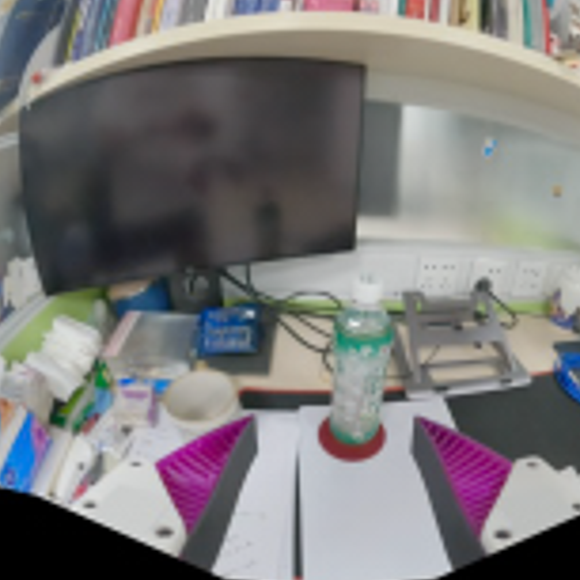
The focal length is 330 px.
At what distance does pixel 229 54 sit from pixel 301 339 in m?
0.48

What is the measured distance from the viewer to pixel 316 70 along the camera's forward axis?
1.320ft

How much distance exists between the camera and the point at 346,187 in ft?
1.66

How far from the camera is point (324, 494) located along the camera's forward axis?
0.32 meters

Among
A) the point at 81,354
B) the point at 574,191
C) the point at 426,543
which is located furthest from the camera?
the point at 574,191

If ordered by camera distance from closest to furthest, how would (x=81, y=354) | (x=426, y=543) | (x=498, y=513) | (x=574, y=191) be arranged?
(x=498, y=513)
(x=426, y=543)
(x=81, y=354)
(x=574, y=191)

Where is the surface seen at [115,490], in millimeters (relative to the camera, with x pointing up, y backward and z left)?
(-61, -77, 56)

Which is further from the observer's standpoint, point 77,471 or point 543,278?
point 543,278

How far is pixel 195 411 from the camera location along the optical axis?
0.41 meters

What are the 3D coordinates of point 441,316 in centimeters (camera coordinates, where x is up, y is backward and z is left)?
(-4.8, -55.0, -27.0)

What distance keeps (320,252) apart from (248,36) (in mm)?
362

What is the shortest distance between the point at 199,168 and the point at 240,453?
0.41 meters

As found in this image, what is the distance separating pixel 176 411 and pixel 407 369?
13.75 inches

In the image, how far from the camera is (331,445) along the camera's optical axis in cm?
38.3

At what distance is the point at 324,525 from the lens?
286 millimetres

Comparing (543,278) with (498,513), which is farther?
(543,278)

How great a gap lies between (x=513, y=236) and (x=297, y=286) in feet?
1.54

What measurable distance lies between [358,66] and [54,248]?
0.54 meters

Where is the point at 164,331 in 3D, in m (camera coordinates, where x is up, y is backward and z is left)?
(-0.070, -0.536, 0.215)

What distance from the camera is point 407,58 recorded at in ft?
1.11

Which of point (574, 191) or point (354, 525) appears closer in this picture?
point (354, 525)

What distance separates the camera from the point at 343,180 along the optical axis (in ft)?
1.64

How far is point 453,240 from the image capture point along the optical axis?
0.60 metres
